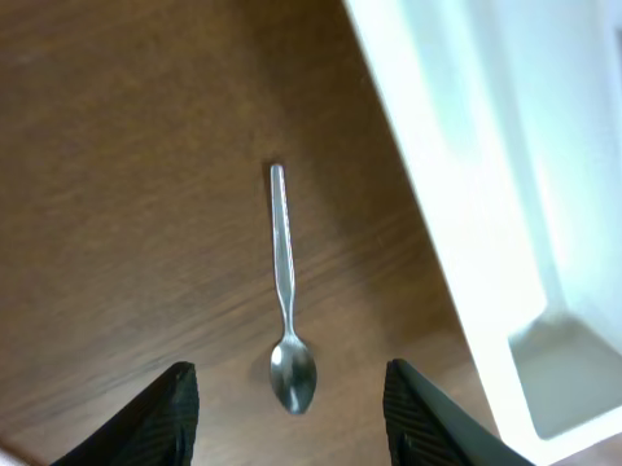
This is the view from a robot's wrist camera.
Q1. What's nearer the camera in this picture, point (117, 97) or point (17, 388)?
A1. Point (117, 97) is closest.

Q2. Which is closer: point (491, 240), point (13, 233)?
A2. Point (13, 233) is in front.

Q3. Which is nearer to the camera, would you say: point (614, 377) or point (357, 165)?
A3. That's point (357, 165).

Q4. need distance point (17, 388) to point (614, 377)
Round it.
A4. The distance is about 33 cm.

Q5. Say how far point (117, 97) is from point (13, 233). Round it.
A5. About 8 cm, straight-line.

Q6. Could you tell me how far apart point (357, 165) and point (276, 185) really are? Round it.
A6. I'd say 4 cm.

